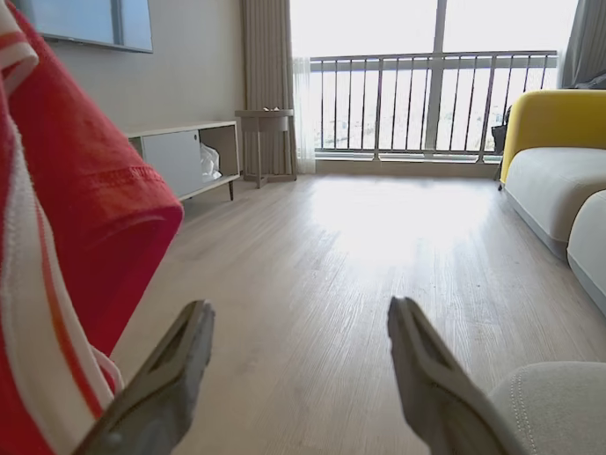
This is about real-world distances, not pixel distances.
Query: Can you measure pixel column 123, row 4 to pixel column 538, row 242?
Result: 2.18 metres
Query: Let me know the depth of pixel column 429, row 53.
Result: 3.39 metres
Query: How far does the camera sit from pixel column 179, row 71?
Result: 2.69 metres
